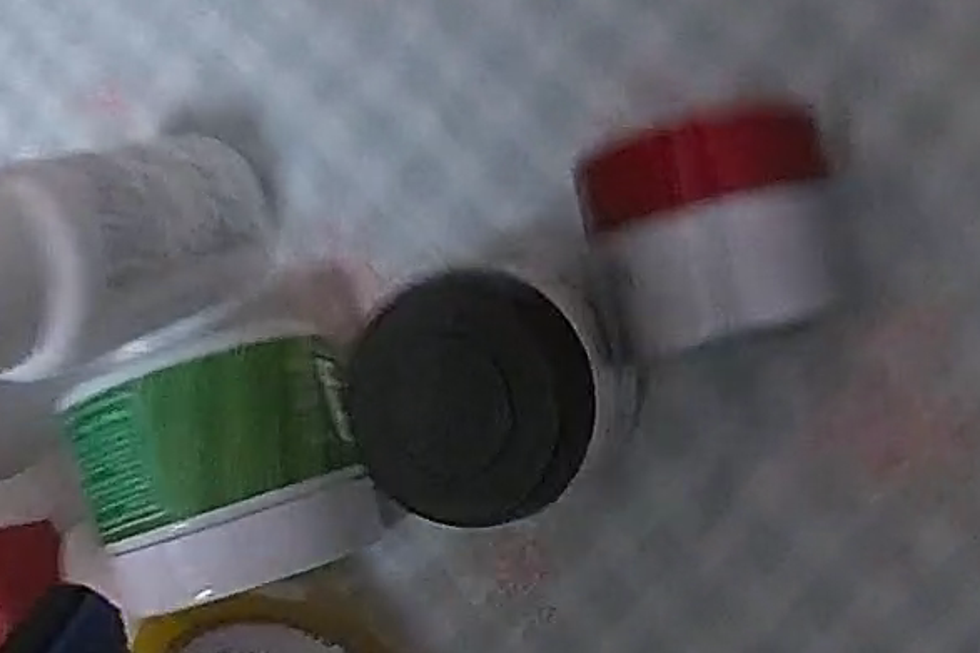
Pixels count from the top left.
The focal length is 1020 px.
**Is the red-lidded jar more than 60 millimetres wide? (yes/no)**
No.

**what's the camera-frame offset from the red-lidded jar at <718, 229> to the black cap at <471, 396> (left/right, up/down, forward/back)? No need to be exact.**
Left by 46 millimetres / down by 32 millimetres / forward by 14 millimetres.

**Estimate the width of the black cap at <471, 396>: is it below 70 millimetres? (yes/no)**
Yes.

